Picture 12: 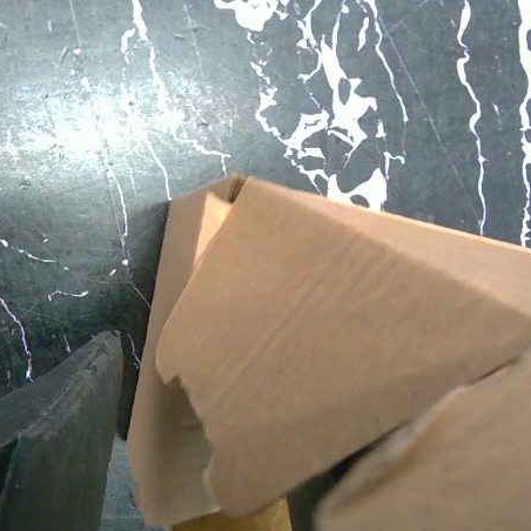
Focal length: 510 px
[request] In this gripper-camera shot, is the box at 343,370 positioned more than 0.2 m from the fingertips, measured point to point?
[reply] No
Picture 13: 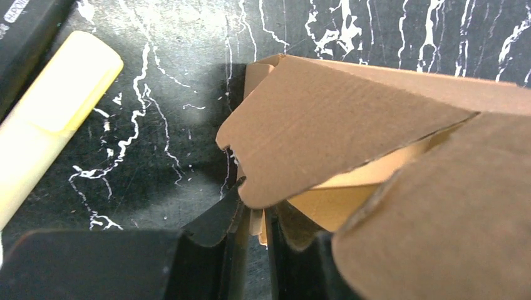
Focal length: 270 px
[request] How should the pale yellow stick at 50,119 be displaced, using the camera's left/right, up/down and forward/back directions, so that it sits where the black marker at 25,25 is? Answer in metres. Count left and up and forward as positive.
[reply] (0.001, 0.036, -0.011)
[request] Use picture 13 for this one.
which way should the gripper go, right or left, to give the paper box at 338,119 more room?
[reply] left
